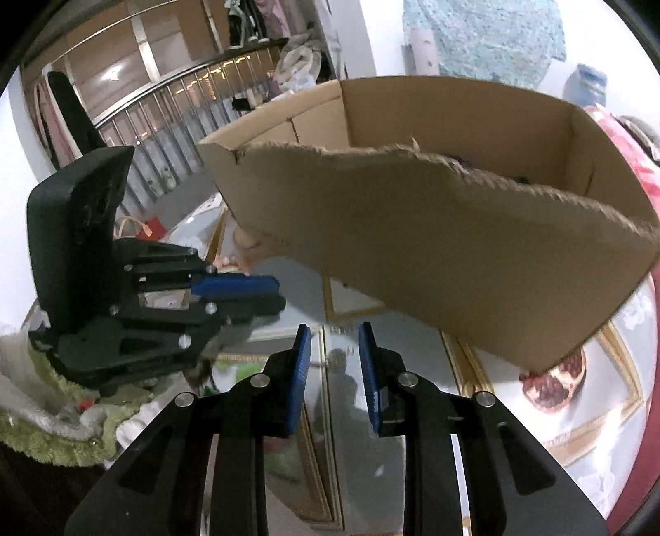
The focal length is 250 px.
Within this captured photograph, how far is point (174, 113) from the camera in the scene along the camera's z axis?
1.64m

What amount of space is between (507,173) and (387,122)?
0.521ft

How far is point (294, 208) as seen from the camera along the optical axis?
14.7 centimetres

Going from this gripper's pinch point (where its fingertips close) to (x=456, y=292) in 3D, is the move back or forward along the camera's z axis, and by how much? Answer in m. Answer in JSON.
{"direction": "back", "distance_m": 0.020}

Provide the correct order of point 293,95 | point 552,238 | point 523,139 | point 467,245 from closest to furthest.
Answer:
point 552,238 → point 467,245 → point 523,139 → point 293,95

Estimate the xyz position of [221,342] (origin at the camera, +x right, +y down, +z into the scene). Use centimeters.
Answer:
(-8.9, 5.4, 17.5)

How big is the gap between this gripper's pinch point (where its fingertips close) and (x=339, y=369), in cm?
2.6

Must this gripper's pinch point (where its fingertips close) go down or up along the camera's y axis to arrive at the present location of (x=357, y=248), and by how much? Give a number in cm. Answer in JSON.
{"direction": "up", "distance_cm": 4.9}

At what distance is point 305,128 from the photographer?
0.26 metres

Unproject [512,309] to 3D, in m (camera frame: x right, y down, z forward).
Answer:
(0.076, 0.016, 0.090)

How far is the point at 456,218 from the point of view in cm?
8.1

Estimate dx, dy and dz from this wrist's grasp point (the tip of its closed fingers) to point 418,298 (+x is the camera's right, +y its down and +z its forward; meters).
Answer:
(0.043, -0.022, 0.006)

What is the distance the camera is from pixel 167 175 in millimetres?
1848

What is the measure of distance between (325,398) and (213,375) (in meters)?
0.09

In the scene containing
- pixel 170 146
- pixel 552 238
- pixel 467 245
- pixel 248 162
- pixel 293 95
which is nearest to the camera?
pixel 552 238

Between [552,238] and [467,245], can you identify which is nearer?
[552,238]

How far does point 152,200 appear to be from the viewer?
5.979 feet

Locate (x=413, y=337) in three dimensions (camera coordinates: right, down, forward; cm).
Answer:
(4.7, 4.0, 14.6)

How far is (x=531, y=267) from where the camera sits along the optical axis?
0.07m

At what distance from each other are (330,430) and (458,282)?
10.2 cm

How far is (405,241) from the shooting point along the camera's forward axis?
10.8 cm

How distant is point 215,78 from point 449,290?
2778 mm

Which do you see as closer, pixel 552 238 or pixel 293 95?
pixel 552 238

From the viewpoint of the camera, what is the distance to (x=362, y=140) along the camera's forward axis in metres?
0.32

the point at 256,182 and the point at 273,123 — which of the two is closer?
the point at 256,182

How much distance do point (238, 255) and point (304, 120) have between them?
17.2cm

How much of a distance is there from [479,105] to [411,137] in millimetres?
101
